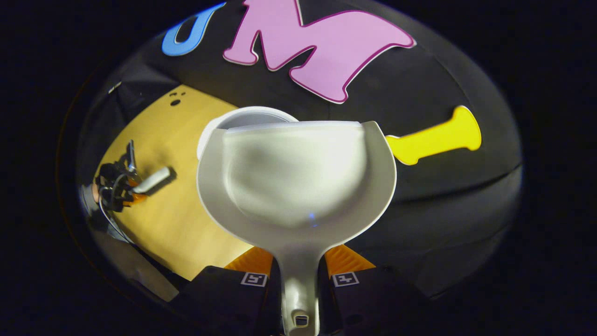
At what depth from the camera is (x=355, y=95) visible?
277 millimetres

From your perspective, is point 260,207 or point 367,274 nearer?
point 367,274

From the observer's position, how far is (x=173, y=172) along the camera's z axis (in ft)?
1.206

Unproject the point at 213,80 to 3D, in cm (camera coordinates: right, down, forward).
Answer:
(-30.0, -36.4, 36.2)

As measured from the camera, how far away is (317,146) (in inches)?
6.85

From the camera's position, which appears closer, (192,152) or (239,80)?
(239,80)

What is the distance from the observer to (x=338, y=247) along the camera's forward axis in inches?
4.40

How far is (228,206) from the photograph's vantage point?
0.492 feet

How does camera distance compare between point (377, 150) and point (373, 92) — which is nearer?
point (377, 150)

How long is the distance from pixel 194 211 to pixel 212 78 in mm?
506

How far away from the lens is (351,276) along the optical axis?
64mm

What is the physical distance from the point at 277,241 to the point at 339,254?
5.7cm

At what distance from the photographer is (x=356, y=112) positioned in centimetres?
31.9

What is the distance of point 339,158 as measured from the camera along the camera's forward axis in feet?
0.570

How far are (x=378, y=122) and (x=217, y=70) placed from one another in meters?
0.511

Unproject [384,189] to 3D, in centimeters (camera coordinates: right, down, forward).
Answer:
(8.7, 2.1, 13.6)

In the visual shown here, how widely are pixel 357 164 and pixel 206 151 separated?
18.1cm
